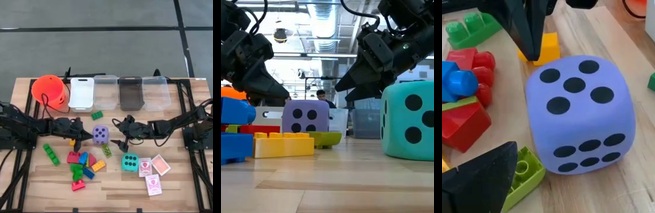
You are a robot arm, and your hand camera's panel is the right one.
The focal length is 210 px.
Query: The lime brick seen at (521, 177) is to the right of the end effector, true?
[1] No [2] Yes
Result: 1
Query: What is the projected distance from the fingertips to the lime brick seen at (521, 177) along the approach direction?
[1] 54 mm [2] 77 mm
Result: 1
